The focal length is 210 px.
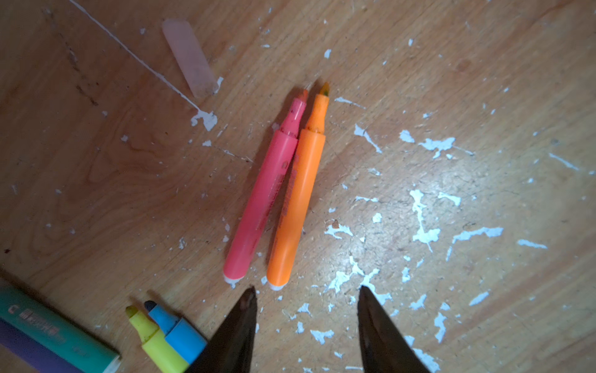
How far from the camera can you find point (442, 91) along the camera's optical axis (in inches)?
4.86

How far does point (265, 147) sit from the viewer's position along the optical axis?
0.135 m

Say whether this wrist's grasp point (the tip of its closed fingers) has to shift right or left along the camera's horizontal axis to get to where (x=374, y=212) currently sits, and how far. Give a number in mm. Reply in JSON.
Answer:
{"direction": "right", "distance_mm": 48}

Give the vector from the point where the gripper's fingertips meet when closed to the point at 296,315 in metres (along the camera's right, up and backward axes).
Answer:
(-0.004, -0.043, -0.060)

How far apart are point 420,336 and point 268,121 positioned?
17.8 cm

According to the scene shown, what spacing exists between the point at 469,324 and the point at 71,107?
0.999ft

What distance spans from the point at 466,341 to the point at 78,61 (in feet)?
1.037

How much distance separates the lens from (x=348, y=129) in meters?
0.130

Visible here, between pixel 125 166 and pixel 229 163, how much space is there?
0.072m

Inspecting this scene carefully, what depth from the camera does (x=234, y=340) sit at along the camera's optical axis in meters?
0.070

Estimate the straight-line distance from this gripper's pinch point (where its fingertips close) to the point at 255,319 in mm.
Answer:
26

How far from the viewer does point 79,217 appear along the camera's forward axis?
0.150 meters

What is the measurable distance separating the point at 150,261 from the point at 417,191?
192 mm

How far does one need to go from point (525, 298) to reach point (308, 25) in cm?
22.0

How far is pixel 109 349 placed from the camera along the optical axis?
0.546ft

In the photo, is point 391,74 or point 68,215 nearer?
point 391,74

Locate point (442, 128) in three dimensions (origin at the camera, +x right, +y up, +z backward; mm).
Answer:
(85, 29, -127)

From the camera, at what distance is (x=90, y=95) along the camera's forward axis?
13.4 centimetres

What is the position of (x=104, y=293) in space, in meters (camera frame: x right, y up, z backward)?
(-0.152, -0.082, -0.160)

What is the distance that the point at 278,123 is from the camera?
0.132m

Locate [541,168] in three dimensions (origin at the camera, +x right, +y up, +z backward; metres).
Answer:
(0.147, 0.006, -0.128)

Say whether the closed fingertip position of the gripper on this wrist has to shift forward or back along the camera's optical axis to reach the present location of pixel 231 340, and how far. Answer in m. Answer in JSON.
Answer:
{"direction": "back", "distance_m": 0.025}

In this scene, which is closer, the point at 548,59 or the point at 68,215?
the point at 548,59

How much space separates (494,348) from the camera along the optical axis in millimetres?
151

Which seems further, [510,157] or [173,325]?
[173,325]
